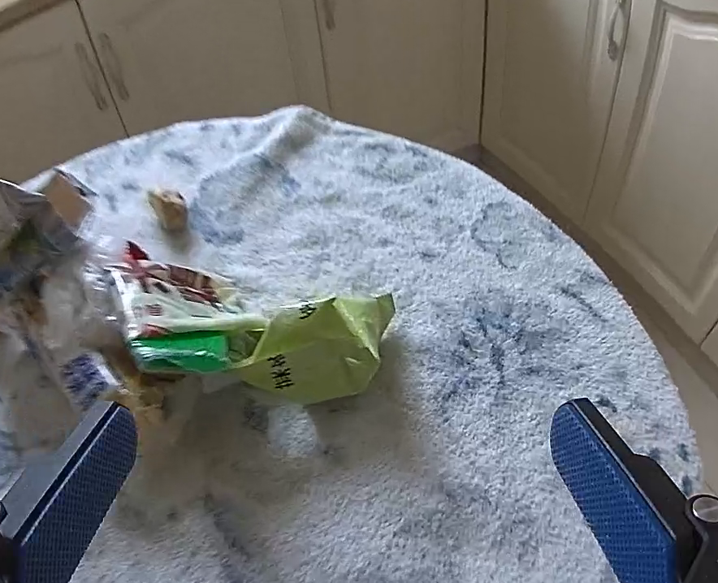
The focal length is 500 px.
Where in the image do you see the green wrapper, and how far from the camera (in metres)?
[319,347], 0.204 metres

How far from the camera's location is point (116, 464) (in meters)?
0.094

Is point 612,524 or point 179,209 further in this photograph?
point 179,209

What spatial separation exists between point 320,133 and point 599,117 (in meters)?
0.808

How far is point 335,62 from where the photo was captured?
3.209ft

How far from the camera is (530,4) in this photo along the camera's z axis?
0.909m

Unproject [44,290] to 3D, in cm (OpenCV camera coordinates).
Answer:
(-15.6, 0.2, 21.5)

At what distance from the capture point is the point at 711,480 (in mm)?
783

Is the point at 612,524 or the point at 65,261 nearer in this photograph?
the point at 612,524

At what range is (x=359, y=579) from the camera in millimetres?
171

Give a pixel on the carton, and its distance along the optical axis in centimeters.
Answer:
[15, 233], 20.9 centimeters

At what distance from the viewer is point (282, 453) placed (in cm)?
20.8

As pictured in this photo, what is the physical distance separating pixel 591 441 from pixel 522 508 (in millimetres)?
106

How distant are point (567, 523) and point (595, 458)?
10.9 cm

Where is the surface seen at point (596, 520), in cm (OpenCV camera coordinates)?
(4.9, 4.8, 8.7)

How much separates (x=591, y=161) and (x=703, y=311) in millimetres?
408

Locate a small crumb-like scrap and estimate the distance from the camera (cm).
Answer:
(169, 209), 29.2 cm

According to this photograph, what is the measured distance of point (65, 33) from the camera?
0.681 meters

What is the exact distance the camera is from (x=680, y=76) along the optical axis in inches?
26.71

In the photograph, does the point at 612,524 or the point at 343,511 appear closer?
the point at 612,524
